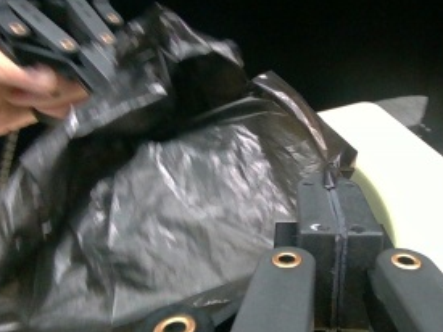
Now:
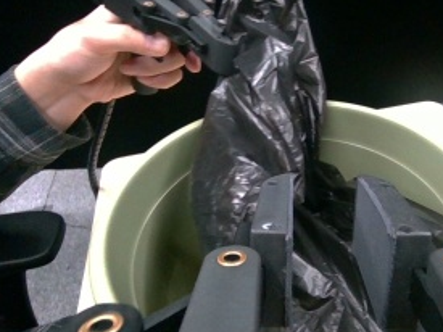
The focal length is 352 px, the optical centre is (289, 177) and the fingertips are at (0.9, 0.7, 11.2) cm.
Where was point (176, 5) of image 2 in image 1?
[61, 29]
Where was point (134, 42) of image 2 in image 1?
[10, 74]
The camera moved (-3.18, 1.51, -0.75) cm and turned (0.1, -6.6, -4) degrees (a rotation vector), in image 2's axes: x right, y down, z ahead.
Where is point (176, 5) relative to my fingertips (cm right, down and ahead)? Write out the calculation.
Same point in image 1: (61, 29)
Lens distortion: small
Corrected for the turn = (61, 29) rotated by (-0.1, 6.6, 4) degrees = (125, 26)
Parallax in x = 125 − 176 = -51 px
Pixels from centre = 125 − 289 = -164 px
Depth = (focal length × move right − pixels from centre × move ahead) ÷ parallax = (352 × (-3.18) − (-164) × (-0.75)) ÷ (-51) = (-1119.36 − 123) ÷ (-51) = -1242.36 ÷ (-51) = 24.4 cm
Right of the camera ≈ -7.9 cm
Down from the camera ≈ -12.0 cm
Offset = (right, down, depth) − fingertips = (-7.9, -12.0, 24.4) − (0.9, 0.7, 11.2) = (-8.8, -12.7, 13.2) cm
Between the fingers? no
